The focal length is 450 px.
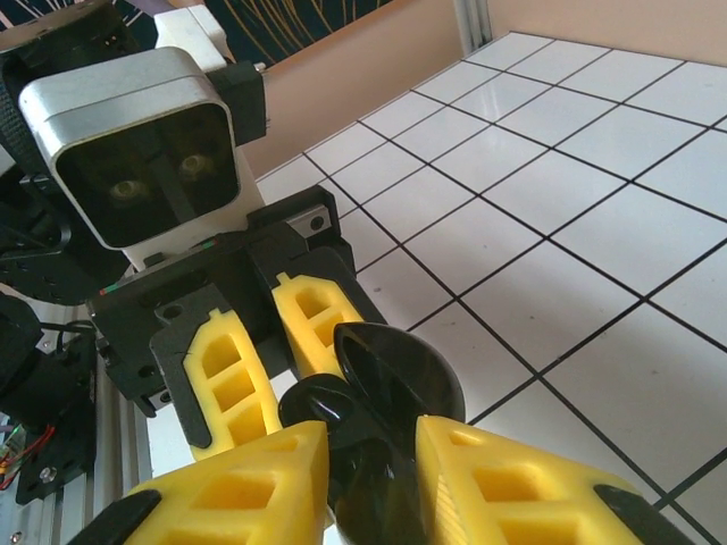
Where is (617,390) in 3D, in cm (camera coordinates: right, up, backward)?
(16.7, -7.4, -29.3)

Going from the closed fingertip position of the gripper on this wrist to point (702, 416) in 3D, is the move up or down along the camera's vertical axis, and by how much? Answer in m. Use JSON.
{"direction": "down", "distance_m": 0.049}

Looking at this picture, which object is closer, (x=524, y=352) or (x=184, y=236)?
(x=184, y=236)

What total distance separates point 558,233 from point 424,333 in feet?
0.502

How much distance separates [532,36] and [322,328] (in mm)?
733

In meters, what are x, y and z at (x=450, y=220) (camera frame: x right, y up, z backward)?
(0.090, 0.058, -0.464)

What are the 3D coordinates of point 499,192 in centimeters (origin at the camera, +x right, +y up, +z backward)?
(14.2, 8.9, -46.8)

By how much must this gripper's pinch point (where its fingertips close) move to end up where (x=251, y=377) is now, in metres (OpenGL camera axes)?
(-0.033, 0.006, -0.032)

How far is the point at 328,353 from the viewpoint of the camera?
0.130 metres

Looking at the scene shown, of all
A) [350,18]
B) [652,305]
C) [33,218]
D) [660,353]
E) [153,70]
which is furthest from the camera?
[350,18]

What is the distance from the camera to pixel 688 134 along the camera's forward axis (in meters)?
0.428

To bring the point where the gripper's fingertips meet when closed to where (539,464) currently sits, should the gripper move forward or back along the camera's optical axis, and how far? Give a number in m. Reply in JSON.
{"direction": "back", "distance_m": 0.025}

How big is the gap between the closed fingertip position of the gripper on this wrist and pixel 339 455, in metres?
0.013

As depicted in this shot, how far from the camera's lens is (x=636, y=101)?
1.615 ft

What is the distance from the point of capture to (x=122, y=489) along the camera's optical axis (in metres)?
0.379

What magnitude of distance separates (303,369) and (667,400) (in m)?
0.253

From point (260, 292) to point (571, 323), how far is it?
0.862 feet

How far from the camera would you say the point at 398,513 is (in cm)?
9.1

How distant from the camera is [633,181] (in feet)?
1.357

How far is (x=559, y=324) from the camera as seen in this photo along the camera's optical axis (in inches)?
13.40

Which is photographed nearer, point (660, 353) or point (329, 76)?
point (660, 353)

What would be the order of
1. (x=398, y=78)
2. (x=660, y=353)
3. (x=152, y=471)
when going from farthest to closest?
1. (x=398, y=78)
2. (x=152, y=471)
3. (x=660, y=353)

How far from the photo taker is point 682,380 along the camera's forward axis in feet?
0.928

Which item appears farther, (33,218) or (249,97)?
(33,218)

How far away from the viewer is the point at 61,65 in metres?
0.162

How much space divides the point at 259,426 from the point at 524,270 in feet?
1.036
